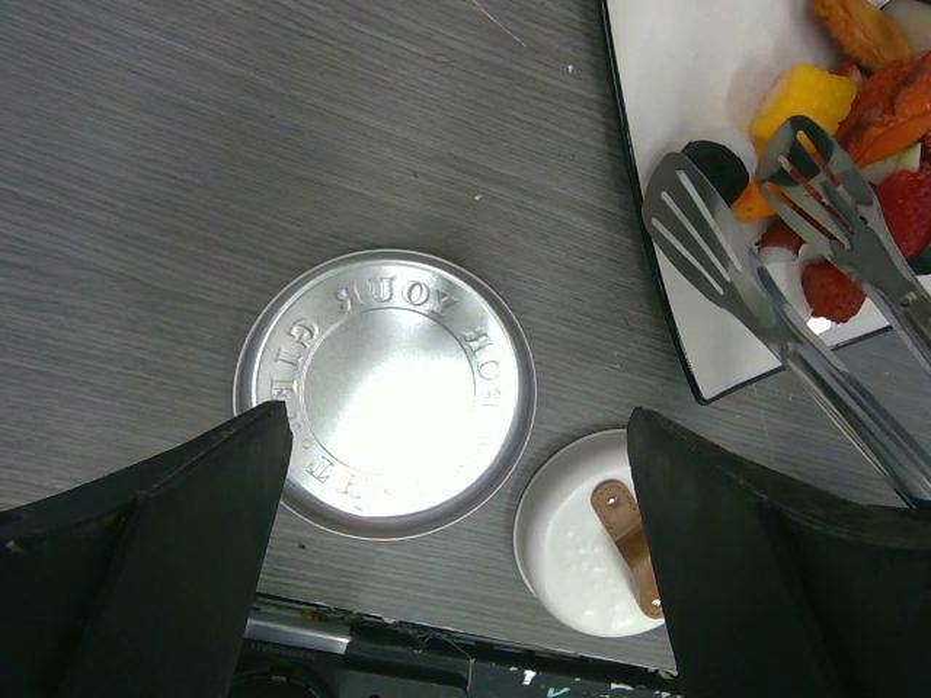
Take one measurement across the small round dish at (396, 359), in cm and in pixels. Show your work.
Physical size: about 14.1 cm
Edges: (323, 265), (456, 520)
Size in the image = sqrt((456 - 323)^2 + (520 - 265)^2) = 288 px
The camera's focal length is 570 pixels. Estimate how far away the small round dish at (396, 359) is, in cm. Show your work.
Depth = focal length * physical size / size in the image = 570 * 14.1 / 288 = 27.9 cm
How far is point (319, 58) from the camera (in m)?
0.24
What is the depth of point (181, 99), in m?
0.24
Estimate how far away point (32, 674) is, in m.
0.07
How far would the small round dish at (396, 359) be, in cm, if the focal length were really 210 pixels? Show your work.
Depth = focal length * physical size / size in the image = 210 * 14.1 / 288 = 10.3 cm
